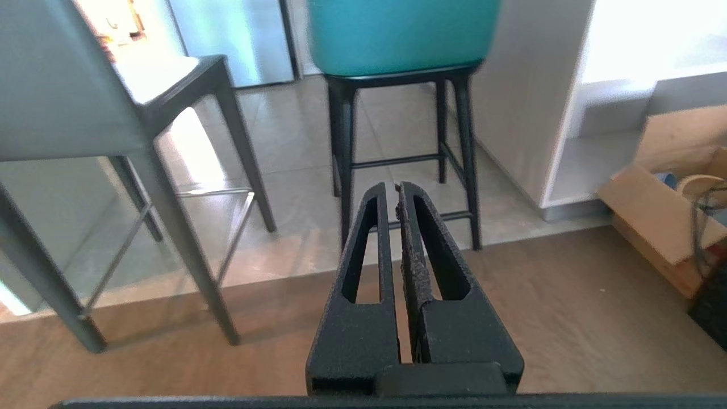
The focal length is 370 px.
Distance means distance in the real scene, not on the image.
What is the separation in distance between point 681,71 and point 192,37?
229.3cm

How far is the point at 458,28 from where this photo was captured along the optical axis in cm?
69.8

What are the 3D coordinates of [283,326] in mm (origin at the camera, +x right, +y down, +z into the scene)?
(-210, 305, 930)

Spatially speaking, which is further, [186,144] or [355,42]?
[186,144]

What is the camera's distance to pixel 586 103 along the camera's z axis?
1.242 meters

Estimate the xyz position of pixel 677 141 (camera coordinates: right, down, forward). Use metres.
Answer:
(0.829, -0.173, 0.977)

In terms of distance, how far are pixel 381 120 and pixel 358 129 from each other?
0.142 meters

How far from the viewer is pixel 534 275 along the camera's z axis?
99.6cm

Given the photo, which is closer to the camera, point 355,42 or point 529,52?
point 355,42

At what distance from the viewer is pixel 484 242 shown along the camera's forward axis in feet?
3.624

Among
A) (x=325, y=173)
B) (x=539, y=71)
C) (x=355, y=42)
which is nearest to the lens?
(x=355, y=42)

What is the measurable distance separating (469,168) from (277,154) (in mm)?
971

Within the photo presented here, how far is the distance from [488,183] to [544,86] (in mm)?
450

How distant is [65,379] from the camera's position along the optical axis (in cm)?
85.9

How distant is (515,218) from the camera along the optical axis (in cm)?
117.6

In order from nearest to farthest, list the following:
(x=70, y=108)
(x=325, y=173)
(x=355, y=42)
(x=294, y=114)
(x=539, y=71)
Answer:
(x=70, y=108)
(x=355, y=42)
(x=539, y=71)
(x=325, y=173)
(x=294, y=114)

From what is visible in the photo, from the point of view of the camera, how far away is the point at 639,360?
2.581 ft

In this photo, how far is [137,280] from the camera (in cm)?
109.3

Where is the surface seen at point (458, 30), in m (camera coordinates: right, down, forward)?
(0.175, -0.335, 0.699)

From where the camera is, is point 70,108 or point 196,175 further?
point 196,175

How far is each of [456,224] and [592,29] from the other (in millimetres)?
622

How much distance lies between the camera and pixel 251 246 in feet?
3.857

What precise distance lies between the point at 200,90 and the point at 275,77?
5.667 feet
